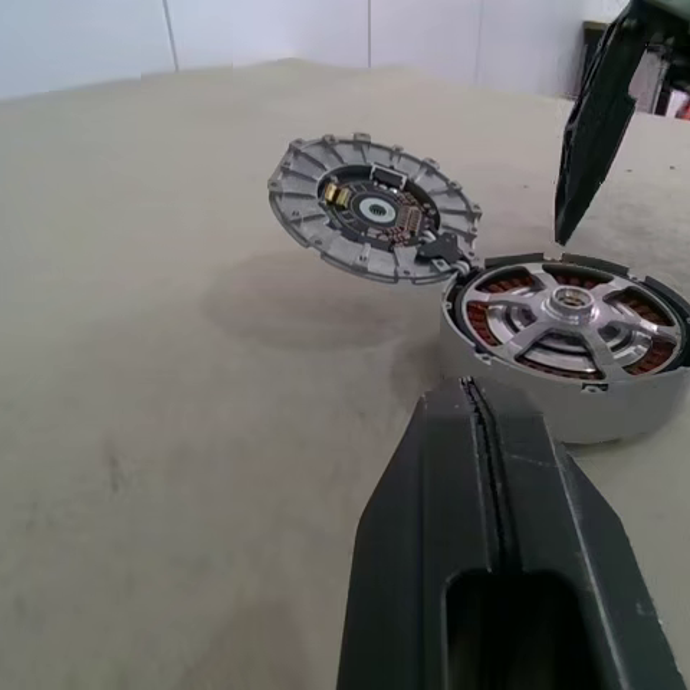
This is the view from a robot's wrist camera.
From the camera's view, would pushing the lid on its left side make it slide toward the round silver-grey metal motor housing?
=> yes
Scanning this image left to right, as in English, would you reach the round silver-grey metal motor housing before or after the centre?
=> after
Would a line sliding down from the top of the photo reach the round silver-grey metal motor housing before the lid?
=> no
